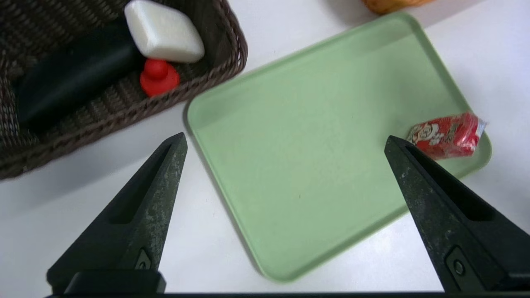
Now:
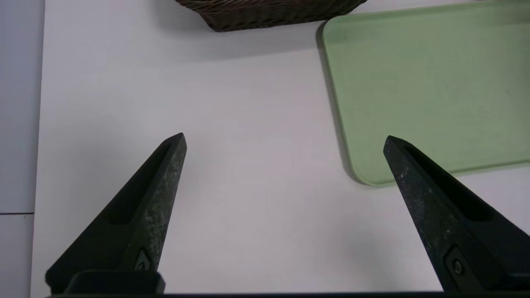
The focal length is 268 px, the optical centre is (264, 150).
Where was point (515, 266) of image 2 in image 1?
on the gripper
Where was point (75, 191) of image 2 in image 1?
out of view
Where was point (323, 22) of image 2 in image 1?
[186, 103]
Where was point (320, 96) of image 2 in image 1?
[206, 193]
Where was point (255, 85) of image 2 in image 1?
hidden
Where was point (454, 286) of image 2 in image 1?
on the gripper
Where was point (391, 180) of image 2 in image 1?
[302, 260]
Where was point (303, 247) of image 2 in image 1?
out of view
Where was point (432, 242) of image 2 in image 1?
on the gripper
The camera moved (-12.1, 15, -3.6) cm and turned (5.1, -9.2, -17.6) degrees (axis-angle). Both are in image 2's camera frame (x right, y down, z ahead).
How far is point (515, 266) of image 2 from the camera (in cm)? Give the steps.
In image 1: it moves with the camera, so can't triangulate
Depth: about 6.2 cm
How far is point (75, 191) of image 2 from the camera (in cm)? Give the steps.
In image 1: out of view, so can't triangulate
Depth: about 35.4 cm
